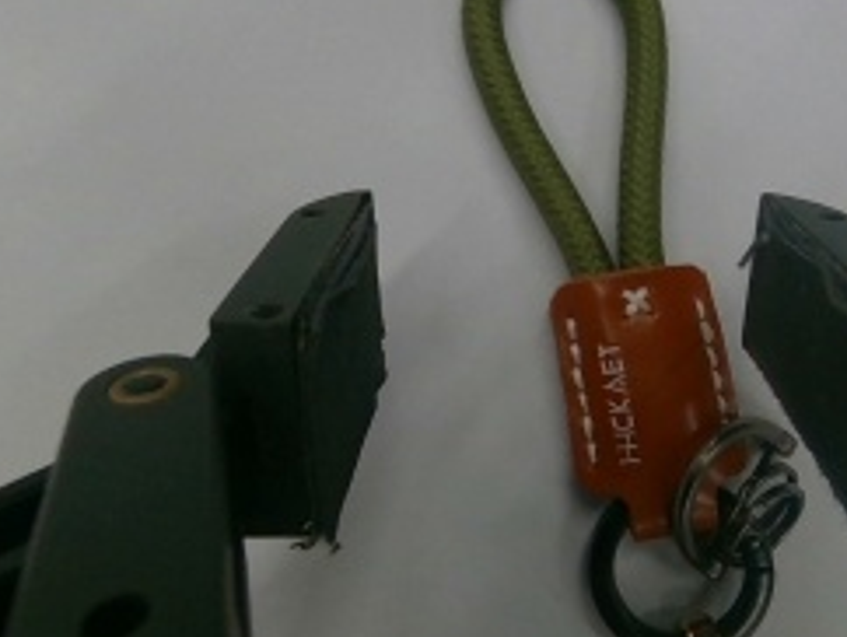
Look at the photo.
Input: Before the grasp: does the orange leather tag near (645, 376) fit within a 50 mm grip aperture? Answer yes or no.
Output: Yes.
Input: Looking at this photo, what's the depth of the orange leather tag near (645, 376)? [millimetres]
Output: 112 mm.
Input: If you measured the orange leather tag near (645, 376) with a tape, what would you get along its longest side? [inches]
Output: Roughly 1.5 in.
